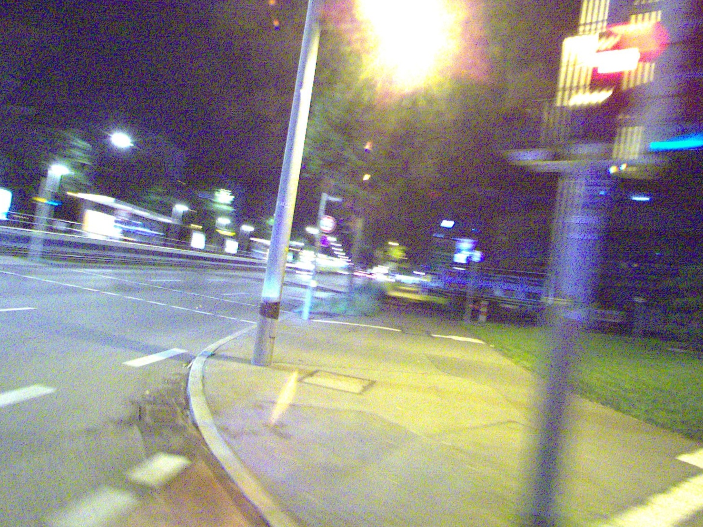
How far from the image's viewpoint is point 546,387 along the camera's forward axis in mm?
8063

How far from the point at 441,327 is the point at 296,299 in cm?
799

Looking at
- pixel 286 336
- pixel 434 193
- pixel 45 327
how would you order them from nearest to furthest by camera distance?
pixel 45 327, pixel 286 336, pixel 434 193

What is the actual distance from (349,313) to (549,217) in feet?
145

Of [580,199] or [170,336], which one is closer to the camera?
[580,199]

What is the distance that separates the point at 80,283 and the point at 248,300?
6059 millimetres

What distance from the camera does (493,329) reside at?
17639mm

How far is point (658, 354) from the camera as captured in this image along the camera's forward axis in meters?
12.8

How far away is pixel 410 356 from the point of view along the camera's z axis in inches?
372

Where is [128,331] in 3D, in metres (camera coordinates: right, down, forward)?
(-4.03, 1.18, 8.22)

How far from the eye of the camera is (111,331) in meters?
8.06

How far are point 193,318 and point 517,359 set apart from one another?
759 centimetres

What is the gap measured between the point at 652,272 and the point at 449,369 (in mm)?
47463

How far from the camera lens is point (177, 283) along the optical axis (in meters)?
20.0

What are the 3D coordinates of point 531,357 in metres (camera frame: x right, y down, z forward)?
(4.18, 2.13, 11.22)

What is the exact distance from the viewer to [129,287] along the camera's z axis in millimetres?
15225

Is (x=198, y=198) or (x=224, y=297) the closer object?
(x=224, y=297)

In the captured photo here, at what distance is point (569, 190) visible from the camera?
2.73 meters

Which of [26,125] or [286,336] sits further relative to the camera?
[26,125]

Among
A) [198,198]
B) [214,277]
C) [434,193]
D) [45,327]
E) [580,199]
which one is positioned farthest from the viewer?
[198,198]

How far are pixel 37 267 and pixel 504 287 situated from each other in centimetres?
2703

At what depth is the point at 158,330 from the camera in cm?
894

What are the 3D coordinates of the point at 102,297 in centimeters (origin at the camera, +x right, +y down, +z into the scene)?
(-653, 85, 1192)
